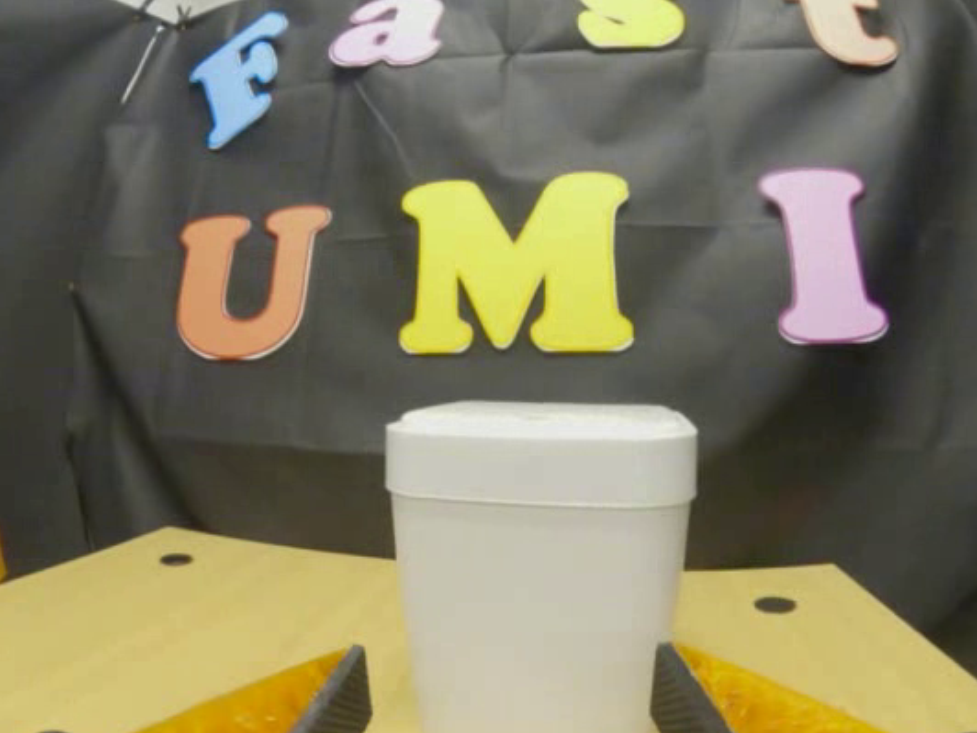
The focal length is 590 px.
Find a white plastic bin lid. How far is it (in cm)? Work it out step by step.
Position in the image: (509, 452)
Edge pixels: (386, 450), (694, 457)
Size in the image = √((694 − 386)² + (457 − 450)²) = 308 px
True size ≈ 19.4 cm
Depth = focal length × true size / size in the image = 590 × 19.4 / 308 = 37.2 cm
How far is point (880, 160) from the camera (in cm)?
70.5
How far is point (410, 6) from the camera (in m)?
0.91
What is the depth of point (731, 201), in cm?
79.7
